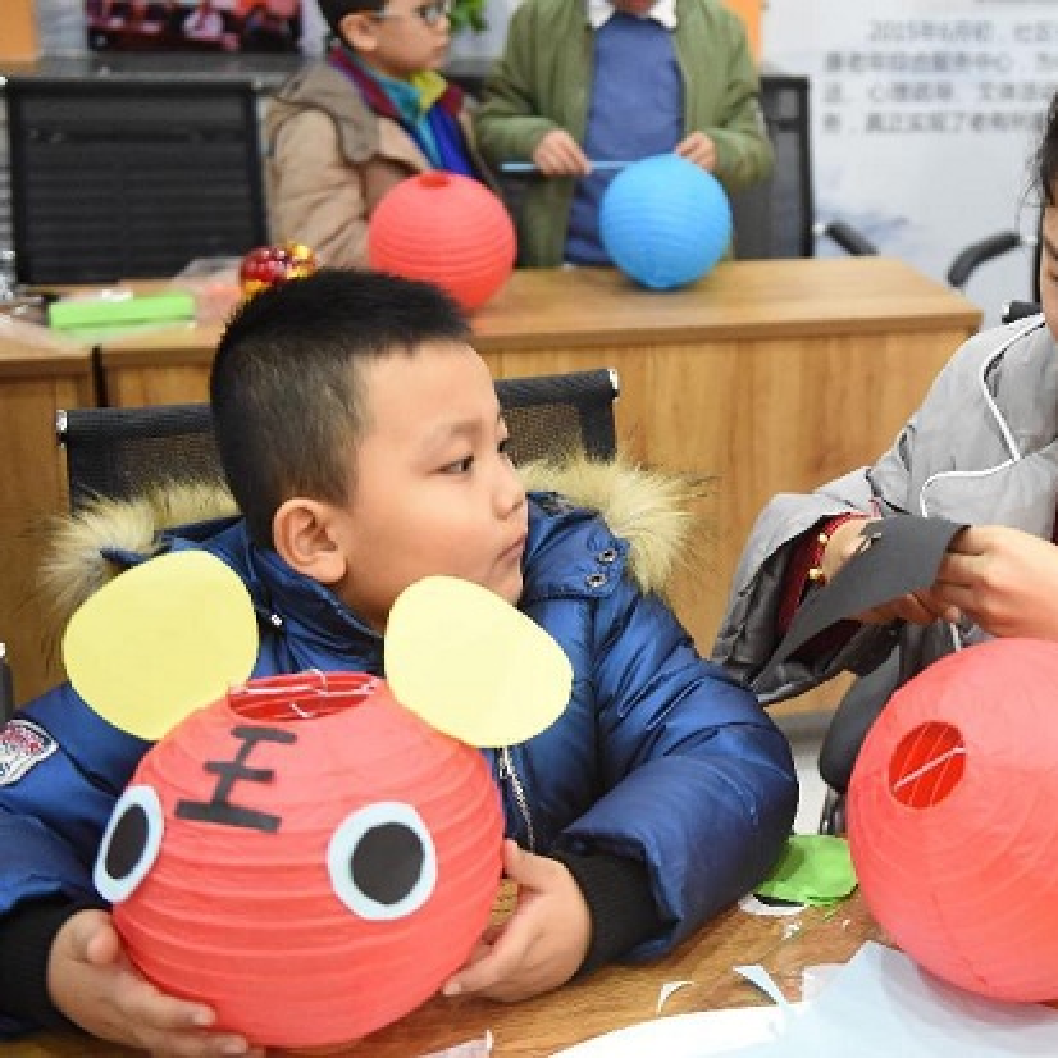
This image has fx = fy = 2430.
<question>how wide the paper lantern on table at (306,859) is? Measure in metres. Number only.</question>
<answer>0.19</answer>
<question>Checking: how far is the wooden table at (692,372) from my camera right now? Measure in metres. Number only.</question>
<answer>2.96</answer>
